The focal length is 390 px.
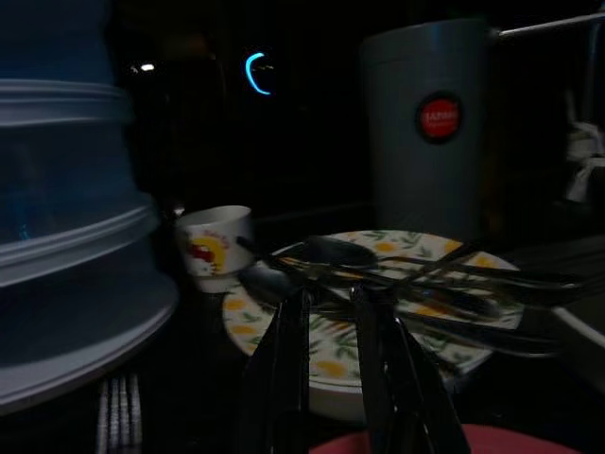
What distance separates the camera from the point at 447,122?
35.5cm

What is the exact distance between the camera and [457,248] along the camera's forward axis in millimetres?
292

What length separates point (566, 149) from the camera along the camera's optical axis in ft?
1.656

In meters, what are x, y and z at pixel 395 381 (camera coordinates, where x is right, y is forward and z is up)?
(0.017, 0.072, -0.030)

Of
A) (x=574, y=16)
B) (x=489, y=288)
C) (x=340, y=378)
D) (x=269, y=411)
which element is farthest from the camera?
(x=574, y=16)

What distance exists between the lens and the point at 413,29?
33.7 centimetres

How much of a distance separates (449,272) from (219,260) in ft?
0.745

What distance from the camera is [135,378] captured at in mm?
281

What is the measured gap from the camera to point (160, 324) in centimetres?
33.2

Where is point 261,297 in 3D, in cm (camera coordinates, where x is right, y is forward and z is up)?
(-3.0, 25.5, -4.9)

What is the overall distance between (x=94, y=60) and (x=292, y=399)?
407mm

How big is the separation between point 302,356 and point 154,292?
33.5cm

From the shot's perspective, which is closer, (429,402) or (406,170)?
(429,402)

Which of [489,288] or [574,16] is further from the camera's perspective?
[574,16]

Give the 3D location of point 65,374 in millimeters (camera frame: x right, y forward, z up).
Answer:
(-176, 276, -110)

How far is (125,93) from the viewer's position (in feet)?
1.082

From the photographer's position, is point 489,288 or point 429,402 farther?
point 489,288

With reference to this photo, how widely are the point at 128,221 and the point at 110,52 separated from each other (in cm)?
19.3

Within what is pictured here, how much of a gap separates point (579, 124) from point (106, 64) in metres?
0.561

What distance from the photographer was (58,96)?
0.848ft

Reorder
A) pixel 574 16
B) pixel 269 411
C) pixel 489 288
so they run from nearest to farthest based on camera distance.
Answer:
pixel 269 411 → pixel 489 288 → pixel 574 16

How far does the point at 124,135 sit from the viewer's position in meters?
0.395

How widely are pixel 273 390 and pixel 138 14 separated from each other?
44.3cm
